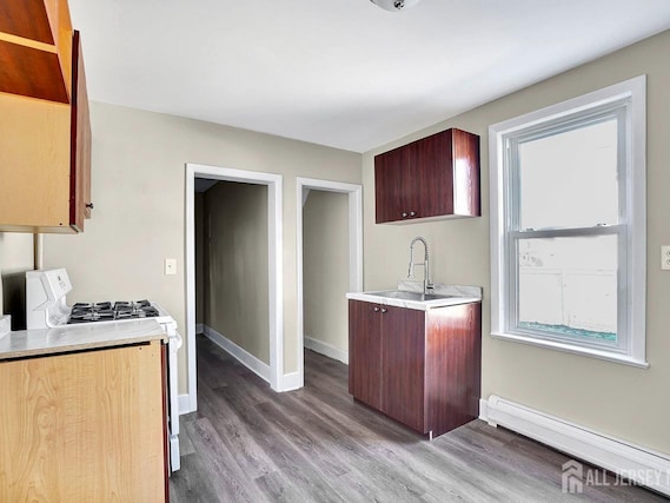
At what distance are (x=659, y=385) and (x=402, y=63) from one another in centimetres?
220

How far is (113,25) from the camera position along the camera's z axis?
67.6 inches

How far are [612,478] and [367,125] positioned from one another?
284 centimetres

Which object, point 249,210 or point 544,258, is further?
point 249,210

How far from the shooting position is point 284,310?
11.0ft

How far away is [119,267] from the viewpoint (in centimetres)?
261

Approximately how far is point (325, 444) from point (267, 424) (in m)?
0.52

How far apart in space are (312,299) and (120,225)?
256 cm

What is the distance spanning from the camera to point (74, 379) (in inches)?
51.4

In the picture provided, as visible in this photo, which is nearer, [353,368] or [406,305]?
[406,305]

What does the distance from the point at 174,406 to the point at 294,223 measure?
183cm

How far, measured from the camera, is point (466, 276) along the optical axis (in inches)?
111

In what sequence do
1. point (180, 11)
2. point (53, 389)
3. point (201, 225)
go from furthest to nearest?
point (201, 225), point (180, 11), point (53, 389)

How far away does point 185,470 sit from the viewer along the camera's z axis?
2.06 meters

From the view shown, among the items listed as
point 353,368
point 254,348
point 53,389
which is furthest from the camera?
point 254,348

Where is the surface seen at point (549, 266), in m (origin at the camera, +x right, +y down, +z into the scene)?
(1.43, 0.10, 2.43)

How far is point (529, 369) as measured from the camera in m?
2.43

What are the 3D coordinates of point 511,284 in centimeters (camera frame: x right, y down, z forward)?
(127, 24, 260)

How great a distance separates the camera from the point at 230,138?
10.1 feet

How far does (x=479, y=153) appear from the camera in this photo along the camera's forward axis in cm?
272

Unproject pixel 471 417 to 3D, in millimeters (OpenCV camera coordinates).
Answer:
(1004, 1221, 2668)

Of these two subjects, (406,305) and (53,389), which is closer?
(53,389)

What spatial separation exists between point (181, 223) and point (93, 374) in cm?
169
